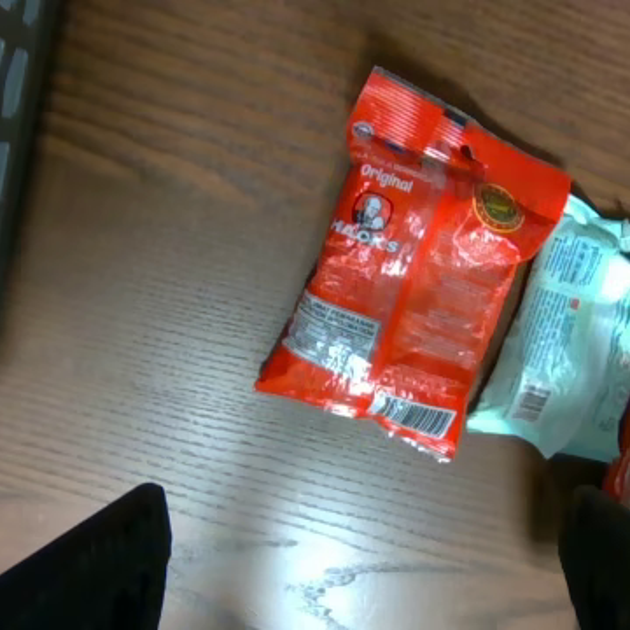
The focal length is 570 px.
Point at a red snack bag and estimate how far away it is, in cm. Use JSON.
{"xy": [452, 202], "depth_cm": 26.0}
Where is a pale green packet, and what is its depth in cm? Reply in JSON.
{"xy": [608, 280], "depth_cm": 28.2}
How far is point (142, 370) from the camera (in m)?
0.301
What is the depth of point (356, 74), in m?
0.276
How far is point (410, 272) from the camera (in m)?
0.267
